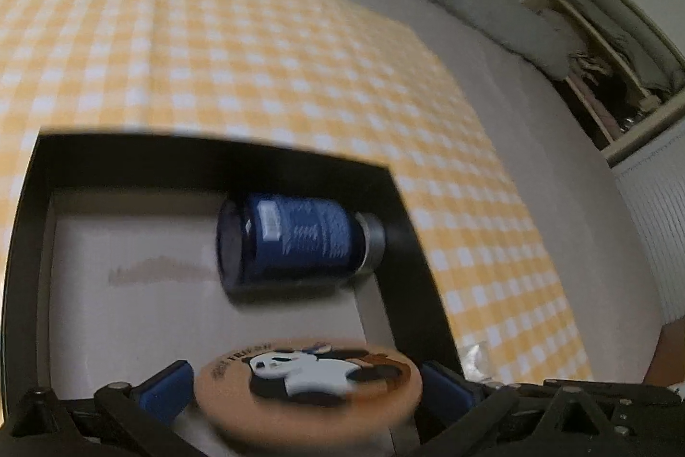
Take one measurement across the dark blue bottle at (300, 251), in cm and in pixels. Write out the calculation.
Physical size ≈ 4.7 cm
Opposite edges: (296, 197), (304, 285)
Apparent size = √((304 − 296)² + (285 − 197)²) = 88 px
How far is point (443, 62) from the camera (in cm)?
55.6
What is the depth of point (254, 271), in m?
0.172
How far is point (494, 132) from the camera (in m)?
0.511
